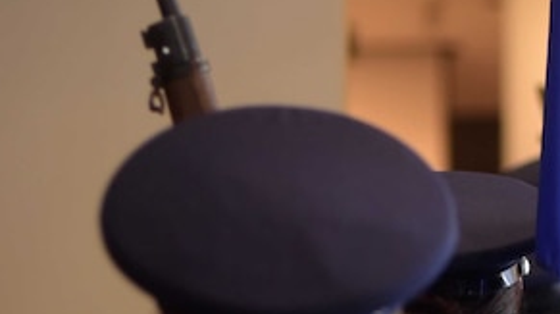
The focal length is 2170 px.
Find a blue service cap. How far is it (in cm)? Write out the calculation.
Location: (278, 222)
Endpoints: (101, 214), (455, 234)
Apparent size = sqrt((455 - 101)^2 + (234 - 214)^2) = 355 px
True size: about 22.9 cm
Depth = focal length * true size / apparent size = 2170 * 22.9 / 355 = 140.0 cm
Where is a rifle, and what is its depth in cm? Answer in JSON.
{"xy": [172, 39], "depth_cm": 210.6}
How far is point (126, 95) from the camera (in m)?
2.808
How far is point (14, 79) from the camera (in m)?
2.811
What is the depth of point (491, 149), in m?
3.944
